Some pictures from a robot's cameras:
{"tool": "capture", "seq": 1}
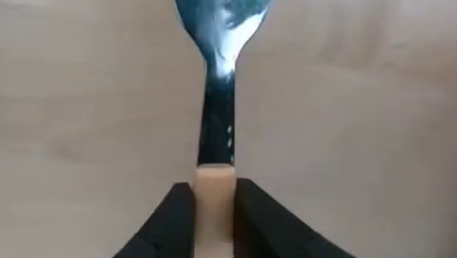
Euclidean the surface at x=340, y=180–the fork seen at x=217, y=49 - 0.068 meters
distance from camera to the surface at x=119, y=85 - 0.123 meters
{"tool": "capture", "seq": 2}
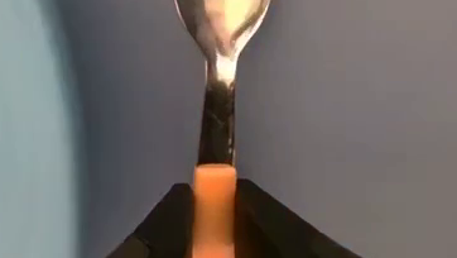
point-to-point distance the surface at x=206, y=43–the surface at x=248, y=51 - 0.014 meters
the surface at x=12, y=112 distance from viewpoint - 0.117 meters
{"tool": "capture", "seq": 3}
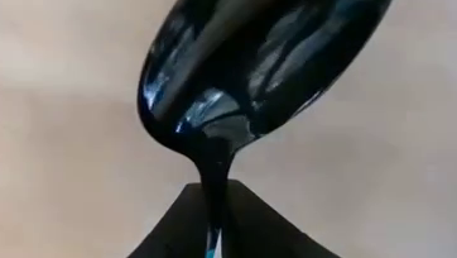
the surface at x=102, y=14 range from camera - 0.117 meters
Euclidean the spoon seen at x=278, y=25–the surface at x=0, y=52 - 0.092 meters
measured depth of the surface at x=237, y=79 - 0.094 meters
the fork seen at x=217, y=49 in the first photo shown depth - 0.103 meters
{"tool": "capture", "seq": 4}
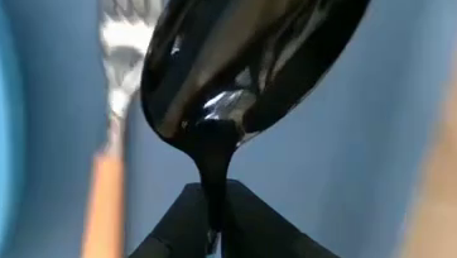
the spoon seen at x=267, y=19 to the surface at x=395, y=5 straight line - 0.052 meters
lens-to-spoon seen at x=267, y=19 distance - 0.092 meters
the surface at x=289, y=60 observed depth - 0.097 meters
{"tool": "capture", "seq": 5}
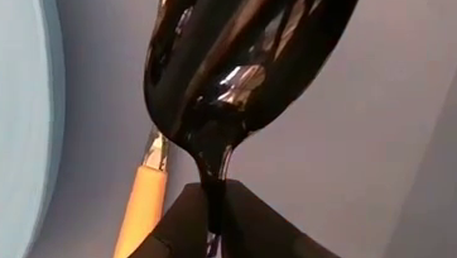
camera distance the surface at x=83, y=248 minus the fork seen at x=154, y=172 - 0.022 meters
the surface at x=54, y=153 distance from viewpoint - 0.139 meters
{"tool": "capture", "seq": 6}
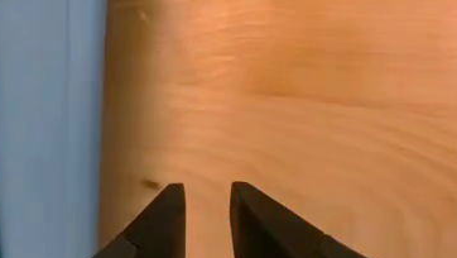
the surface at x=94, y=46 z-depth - 0.121 meters
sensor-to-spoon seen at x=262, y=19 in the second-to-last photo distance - 0.090 meters
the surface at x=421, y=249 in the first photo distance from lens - 0.159 meters
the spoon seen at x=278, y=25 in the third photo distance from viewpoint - 0.092 meters
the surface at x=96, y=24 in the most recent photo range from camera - 0.120 meters
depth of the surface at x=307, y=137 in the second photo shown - 0.114 meters
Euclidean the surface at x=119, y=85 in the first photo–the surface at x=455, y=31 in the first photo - 0.103 meters
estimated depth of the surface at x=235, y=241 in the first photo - 0.088 meters
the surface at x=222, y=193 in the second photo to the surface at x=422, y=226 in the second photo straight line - 0.056 meters
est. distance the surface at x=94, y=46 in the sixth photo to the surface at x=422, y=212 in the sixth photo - 0.106 meters
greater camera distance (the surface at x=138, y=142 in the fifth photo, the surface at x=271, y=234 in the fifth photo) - the surface at x=138, y=142 in the fifth photo
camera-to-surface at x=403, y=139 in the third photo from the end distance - 0.133 meters
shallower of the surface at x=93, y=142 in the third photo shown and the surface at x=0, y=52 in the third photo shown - the surface at x=0, y=52 in the third photo shown
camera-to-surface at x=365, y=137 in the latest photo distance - 0.120 meters
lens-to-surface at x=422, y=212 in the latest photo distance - 0.121 meters
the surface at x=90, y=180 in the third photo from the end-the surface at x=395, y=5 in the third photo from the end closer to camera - the surface at x=395, y=5 in the third photo from the end
